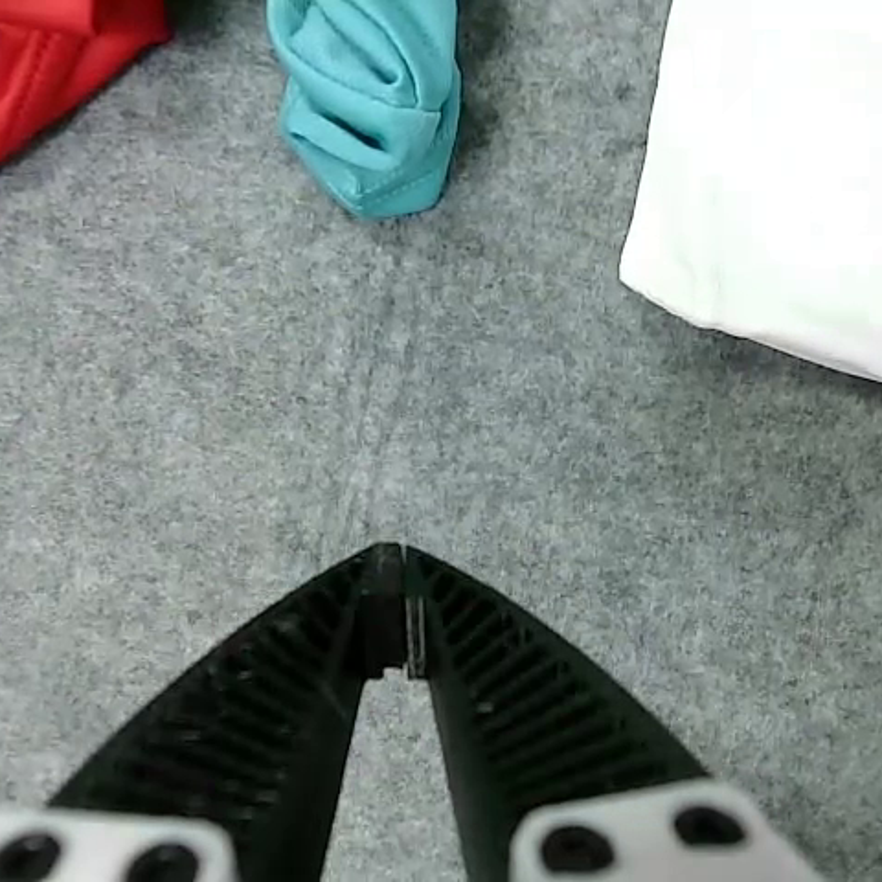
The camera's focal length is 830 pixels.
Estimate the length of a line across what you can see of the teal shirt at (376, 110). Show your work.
Real span ≈ 4.3 cm
Endpoints: (280, 110), (460, 110)
Span in the image = 460 - 280 = 180 px
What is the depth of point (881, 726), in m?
0.219
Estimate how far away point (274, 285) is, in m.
0.226
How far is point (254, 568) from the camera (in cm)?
23.2
